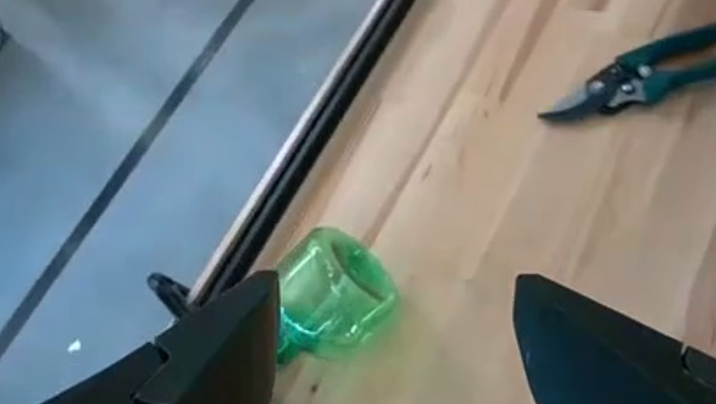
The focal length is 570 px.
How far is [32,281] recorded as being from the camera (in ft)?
6.17

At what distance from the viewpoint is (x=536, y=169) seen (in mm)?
453

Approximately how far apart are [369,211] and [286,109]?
1.39 meters

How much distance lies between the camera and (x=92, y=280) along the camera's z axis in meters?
1.79

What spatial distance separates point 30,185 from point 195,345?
239.1cm

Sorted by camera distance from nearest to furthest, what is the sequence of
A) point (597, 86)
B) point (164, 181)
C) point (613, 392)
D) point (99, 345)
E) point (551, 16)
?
point (613, 392) → point (597, 86) → point (551, 16) → point (99, 345) → point (164, 181)

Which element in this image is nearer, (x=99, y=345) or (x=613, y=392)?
(x=613, y=392)

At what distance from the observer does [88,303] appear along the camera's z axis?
69.04 inches

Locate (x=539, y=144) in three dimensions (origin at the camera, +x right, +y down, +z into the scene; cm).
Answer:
(14.6, -4.6, 46.2)

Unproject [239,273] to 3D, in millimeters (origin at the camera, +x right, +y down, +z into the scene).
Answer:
(-105, 63, 499)

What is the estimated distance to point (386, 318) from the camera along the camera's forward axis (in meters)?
0.44

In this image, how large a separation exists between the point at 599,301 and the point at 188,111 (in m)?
1.82

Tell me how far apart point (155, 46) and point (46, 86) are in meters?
0.56

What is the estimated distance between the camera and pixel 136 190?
190.8cm

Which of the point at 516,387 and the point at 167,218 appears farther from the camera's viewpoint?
the point at 167,218

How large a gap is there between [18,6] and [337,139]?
296.6cm

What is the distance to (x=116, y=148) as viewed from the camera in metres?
2.04

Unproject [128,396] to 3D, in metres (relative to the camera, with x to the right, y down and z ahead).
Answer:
(-0.025, 0.021, 0.062)

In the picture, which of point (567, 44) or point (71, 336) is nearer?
point (567, 44)

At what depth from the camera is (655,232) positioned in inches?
15.73

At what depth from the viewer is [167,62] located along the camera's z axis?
7.086ft

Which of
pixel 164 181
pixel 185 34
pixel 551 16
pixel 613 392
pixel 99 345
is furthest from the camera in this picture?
pixel 185 34

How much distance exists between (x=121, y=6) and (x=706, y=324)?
103.00 inches
